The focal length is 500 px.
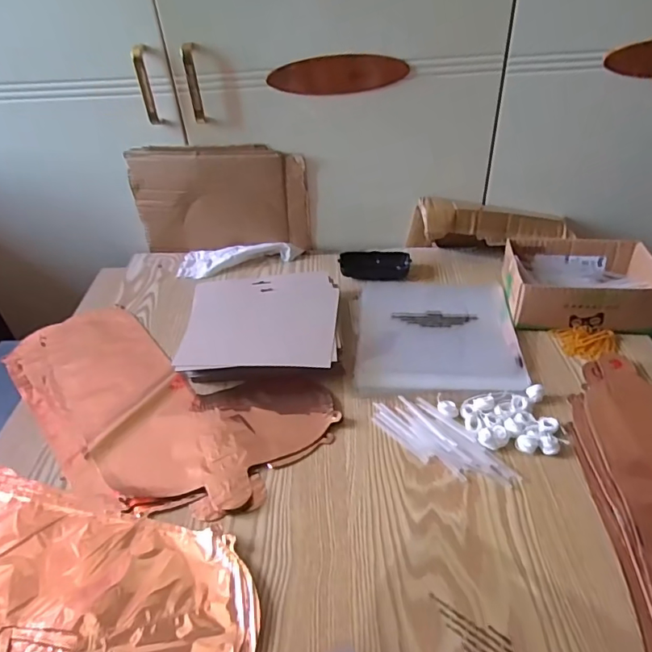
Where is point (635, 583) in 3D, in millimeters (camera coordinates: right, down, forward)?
(259, 216, 416)

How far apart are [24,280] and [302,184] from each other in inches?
26.41

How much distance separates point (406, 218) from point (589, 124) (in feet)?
0.99

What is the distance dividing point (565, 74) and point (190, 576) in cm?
78.2

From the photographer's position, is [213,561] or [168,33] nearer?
[213,561]

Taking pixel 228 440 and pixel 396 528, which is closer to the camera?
pixel 396 528

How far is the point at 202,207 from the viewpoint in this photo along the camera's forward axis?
82.1 centimetres

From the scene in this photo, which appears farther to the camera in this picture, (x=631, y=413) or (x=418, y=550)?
(x=631, y=413)

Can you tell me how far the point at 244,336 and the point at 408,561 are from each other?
32.9 centimetres

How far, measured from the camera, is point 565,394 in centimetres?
57.7

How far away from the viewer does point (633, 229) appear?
0.85m

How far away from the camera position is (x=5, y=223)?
1006 mm

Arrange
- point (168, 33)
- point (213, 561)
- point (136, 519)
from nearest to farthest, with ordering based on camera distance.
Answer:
point (213, 561) → point (136, 519) → point (168, 33)

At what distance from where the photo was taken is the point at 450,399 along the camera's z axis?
1.912 feet

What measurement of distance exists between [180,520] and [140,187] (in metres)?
0.55

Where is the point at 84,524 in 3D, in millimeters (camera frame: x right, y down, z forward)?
(-236, 194, 484)

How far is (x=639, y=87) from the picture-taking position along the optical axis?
71.5 cm

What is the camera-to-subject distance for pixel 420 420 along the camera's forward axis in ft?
1.81

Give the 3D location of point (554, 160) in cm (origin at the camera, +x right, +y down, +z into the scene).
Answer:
(36.3, -26.3, 78.9)

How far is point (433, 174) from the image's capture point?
80.4 cm

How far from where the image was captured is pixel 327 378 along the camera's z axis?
61.8 centimetres

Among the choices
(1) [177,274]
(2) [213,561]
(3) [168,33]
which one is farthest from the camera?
(1) [177,274]

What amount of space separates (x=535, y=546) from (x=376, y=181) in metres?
0.57
